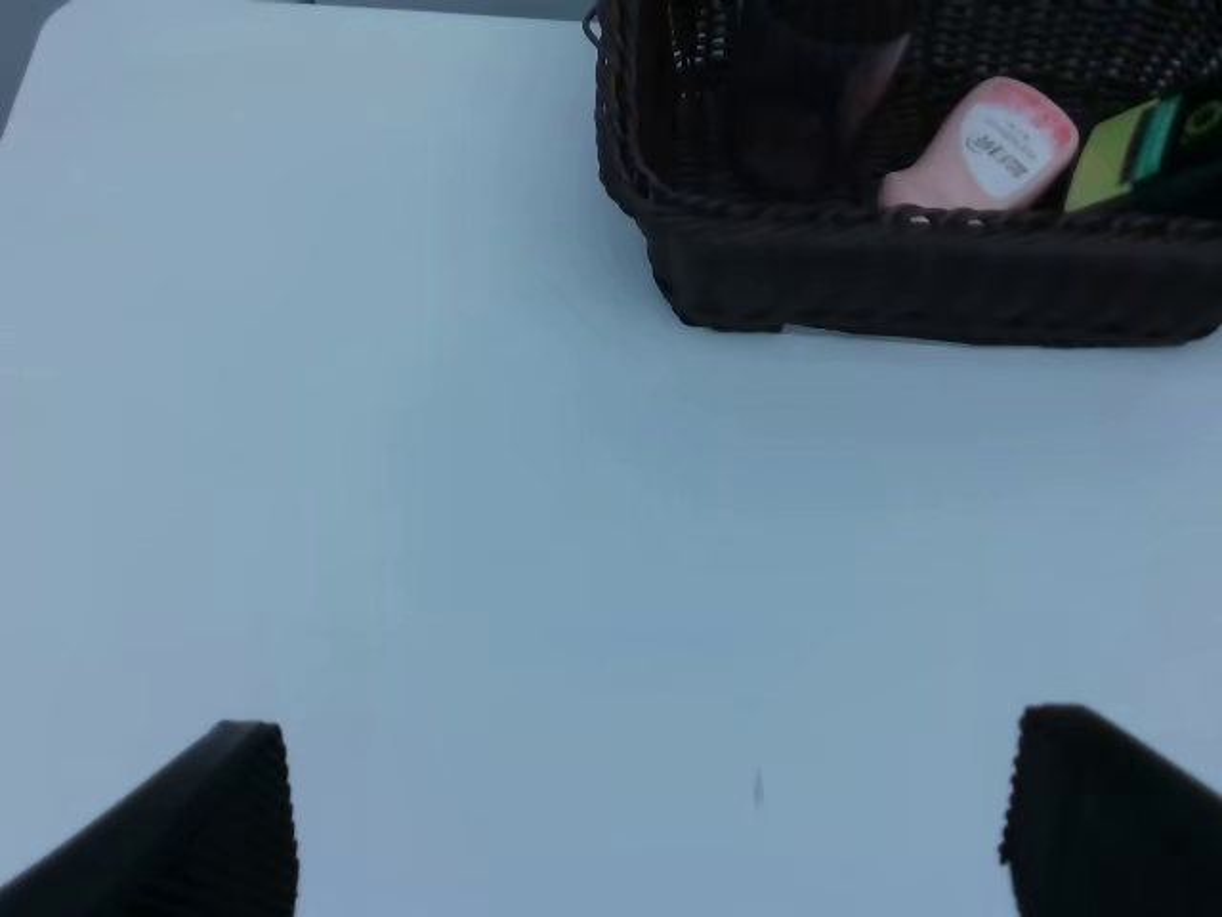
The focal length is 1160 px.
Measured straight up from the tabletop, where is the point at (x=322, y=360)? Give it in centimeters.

0.0

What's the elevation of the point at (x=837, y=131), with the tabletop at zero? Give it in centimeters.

5.5

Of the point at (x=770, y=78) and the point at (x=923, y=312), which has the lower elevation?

point at (x=923, y=312)

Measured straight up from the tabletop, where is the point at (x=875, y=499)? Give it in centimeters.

0.0

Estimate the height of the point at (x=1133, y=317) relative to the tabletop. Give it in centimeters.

3.9

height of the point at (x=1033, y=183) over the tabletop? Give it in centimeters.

5.4

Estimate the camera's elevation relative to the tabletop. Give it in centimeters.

43.0

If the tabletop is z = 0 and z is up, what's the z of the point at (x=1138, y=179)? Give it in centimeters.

7.8

